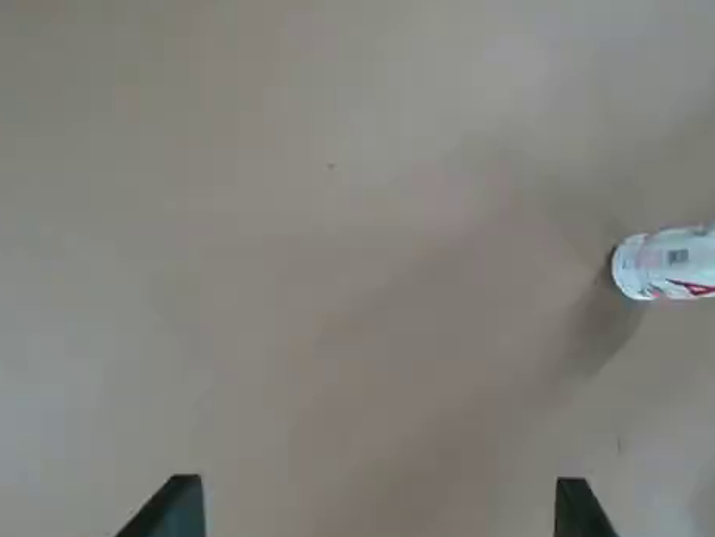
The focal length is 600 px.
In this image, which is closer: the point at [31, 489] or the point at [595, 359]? The point at [31, 489]
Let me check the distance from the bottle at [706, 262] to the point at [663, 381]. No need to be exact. Approximately 7 inches
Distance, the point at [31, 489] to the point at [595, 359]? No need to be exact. Approximately 20 inches
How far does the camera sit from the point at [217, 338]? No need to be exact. Approximately 20 inches
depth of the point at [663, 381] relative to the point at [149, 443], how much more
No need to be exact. Approximately 4 inches
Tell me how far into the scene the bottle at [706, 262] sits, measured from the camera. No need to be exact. Approximately 18 inches
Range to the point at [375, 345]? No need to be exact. Approximately 21 inches
